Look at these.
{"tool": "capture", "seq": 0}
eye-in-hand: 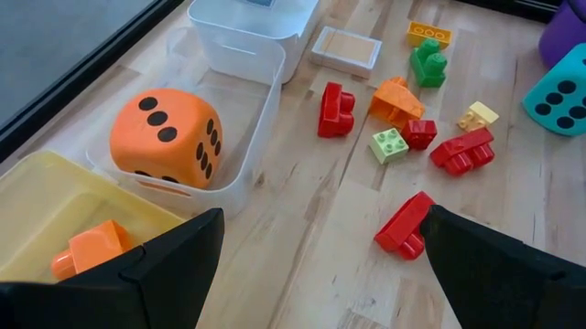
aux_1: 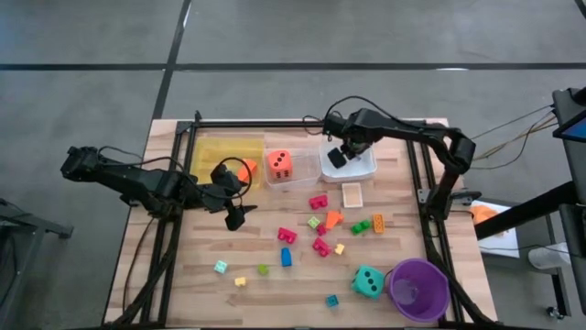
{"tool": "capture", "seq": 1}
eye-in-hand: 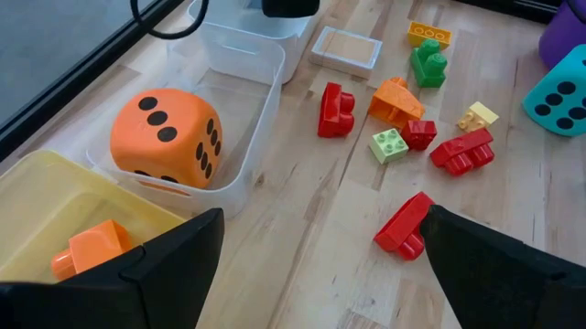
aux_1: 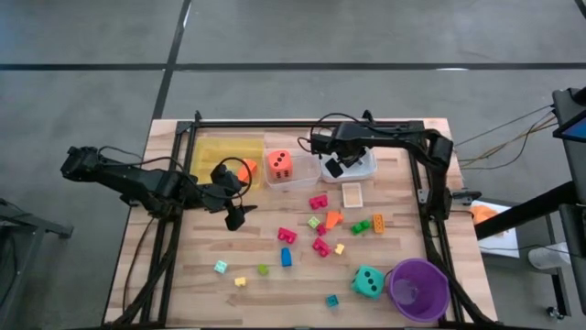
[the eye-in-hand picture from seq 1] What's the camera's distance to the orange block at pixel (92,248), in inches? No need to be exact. 10 inches from the camera.
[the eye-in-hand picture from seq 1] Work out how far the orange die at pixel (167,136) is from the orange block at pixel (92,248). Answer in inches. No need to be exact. About 5 inches apart.
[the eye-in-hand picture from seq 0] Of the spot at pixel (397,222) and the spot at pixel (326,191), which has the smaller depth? The spot at pixel (397,222) is closest.
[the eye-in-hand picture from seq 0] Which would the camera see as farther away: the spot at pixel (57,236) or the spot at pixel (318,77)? The spot at pixel (318,77) is further away.
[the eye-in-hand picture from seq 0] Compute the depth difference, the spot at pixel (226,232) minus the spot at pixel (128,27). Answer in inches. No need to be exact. Looks like -5 inches.
